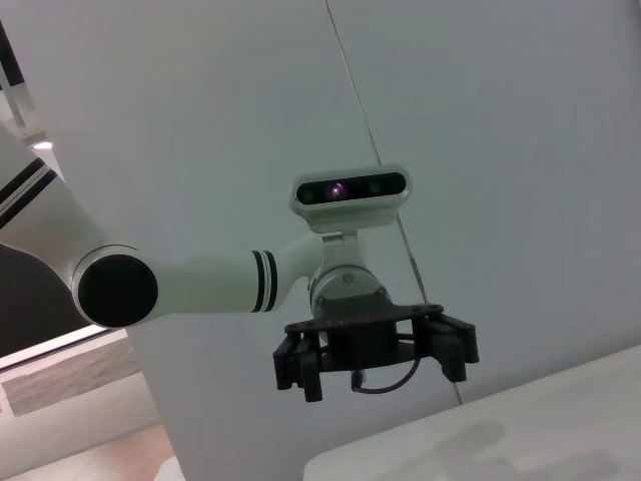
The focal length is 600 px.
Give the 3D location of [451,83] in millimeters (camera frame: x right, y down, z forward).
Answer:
(150, -192, 737)

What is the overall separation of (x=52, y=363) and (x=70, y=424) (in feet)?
0.724

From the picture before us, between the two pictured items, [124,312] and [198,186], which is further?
[198,186]

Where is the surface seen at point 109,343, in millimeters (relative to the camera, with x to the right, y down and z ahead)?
(-746, 347, 2094)

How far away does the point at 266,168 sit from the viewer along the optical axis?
73.7 centimetres

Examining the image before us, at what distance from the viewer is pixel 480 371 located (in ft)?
2.628

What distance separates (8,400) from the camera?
2.101m

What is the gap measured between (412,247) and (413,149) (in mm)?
122

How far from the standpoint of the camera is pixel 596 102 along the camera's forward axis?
75.2cm

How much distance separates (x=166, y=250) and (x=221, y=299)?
0.878ft

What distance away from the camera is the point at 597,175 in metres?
0.767

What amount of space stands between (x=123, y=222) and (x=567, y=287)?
1.850ft

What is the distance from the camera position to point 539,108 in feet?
2.458

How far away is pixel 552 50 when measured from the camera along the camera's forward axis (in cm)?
73.8

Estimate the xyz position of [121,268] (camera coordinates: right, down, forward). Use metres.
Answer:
(-0.149, 0.019, 0.440)

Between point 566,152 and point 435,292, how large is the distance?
237 millimetres

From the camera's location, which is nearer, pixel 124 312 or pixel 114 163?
pixel 124 312

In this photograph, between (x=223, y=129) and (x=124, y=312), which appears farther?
(x=223, y=129)

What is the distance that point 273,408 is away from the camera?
77.6cm

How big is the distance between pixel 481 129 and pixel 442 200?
0.323ft

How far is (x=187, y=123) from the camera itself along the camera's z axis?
724mm
